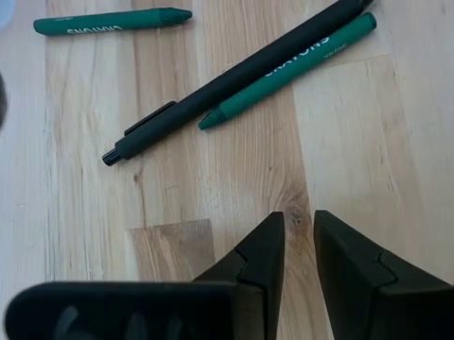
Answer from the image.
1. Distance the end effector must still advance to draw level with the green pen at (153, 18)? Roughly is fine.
0.07 metres.
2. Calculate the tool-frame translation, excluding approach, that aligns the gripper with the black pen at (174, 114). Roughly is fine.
Left by 0.05 metres / up by 0.03 metres.
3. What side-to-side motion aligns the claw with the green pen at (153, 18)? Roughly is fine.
Left by 0.07 metres.
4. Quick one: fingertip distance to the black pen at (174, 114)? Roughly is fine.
0.08 metres.
